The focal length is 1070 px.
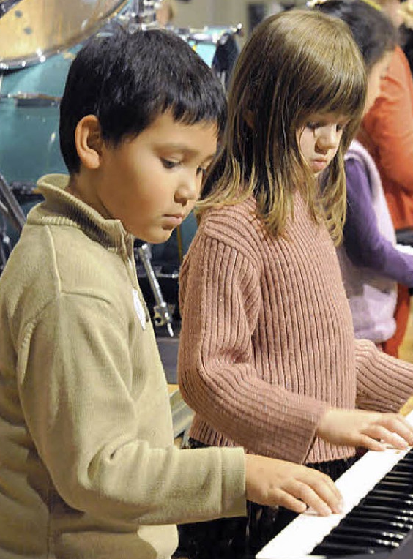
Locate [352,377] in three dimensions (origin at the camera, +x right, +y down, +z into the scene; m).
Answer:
(0.22, 0.15, 1.59)

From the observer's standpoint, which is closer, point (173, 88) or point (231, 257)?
point (173, 88)

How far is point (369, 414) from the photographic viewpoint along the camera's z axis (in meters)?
1.33

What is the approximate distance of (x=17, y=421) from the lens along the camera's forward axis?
1.12m

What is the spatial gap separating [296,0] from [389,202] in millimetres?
6212

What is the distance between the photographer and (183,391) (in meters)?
1.44

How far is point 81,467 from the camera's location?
1.04m

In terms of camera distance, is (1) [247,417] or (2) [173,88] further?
(1) [247,417]

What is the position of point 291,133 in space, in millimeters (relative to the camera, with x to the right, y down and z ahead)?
(121, -209, 1525)

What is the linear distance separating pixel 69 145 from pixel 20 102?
258 cm

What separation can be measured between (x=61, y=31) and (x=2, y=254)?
80 cm

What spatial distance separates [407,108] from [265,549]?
224cm

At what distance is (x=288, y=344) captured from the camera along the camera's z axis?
59.3 inches

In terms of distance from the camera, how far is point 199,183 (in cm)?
117

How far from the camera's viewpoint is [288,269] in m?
1.50

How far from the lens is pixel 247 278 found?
4.77 feet

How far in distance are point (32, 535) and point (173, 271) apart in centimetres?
281

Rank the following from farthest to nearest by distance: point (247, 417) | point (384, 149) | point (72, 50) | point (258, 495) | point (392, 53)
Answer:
point (72, 50), point (384, 149), point (392, 53), point (247, 417), point (258, 495)

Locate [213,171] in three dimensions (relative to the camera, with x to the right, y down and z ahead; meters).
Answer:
(0.01, -0.16, 1.59)

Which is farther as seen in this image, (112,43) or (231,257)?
(231,257)

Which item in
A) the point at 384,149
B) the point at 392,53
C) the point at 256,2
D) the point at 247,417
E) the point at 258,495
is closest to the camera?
the point at 258,495

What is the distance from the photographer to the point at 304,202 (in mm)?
1601

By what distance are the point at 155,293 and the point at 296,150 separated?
205 centimetres
